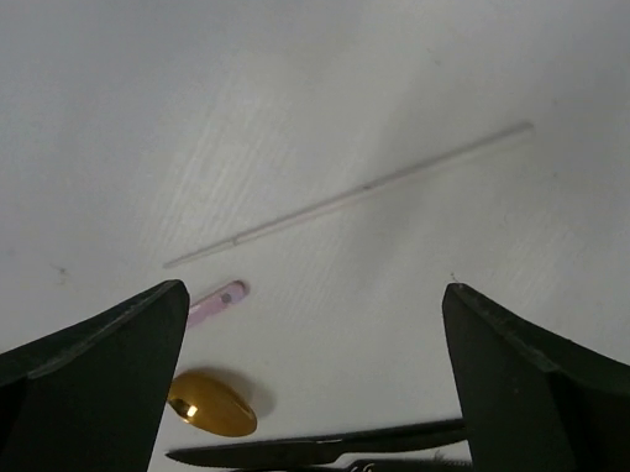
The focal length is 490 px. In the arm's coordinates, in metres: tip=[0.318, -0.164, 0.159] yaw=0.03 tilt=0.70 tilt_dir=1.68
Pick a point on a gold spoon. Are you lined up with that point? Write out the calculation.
Gold spoon: pixel (205, 403)
Going straight down, the gripper lands at: (337, 224)
Error right in the picture ≈ -0.080 m
Error up in the picture ≈ -0.113 m
Picture right, in the arm's axes = (cos(yaw), sin(yaw)) = (cos(0.03), sin(0.03)) = (1.000, 0.030)
Picture up, in the arm's axes = (-sin(yaw), cos(yaw)) = (-0.030, 1.000)
Move = error right × picture right + error up × picture up = -0.080 × (1.000, 0.030) + (-0.113) × (-0.030, 1.000) = (-0.077, -0.115) m
New position = tip + move = (0.318, -0.164) + (-0.077, -0.115) = (0.241, -0.279) m
Length of the move = √((-0.077)² + (-0.115)²) = 0.138 m
Lined up (within 0.02 m)? 0.138 ≥ 0.02, so no
